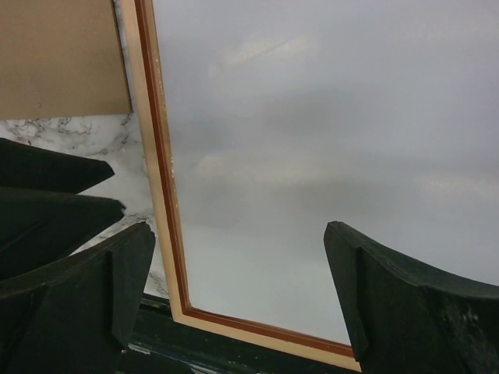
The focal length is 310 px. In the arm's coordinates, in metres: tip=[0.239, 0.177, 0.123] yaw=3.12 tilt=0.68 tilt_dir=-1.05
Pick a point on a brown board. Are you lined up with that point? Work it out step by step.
Brown board: pixel (63, 68)
Spot straight below the gripper: (296, 174)
Offset right in the picture ≈ -0.232 m
Offset up in the picture ≈ 0.089 m
Picture right, in the arm's axes = (cos(yaw), sin(yaw)) = (cos(3.12), sin(3.12)) = (-1.000, 0.022)
Picture up, in the arm's axes = (-sin(yaw), cos(yaw)) = (-0.022, -1.000)
Move = offset right × picture right + offset up × picture up = -0.232 × (-1.000, 0.022) + 0.089 × (-0.022, -1.000) = (0.230, -0.094) m
New position = tip + move = (0.239, 0.177) + (0.230, -0.094) = (0.469, 0.083) m
Distance to move = √(0.230² + (-0.094)²) = 0.248 m
Lined up (within 0.02 m)? 0.248 ≥ 0.02, so no
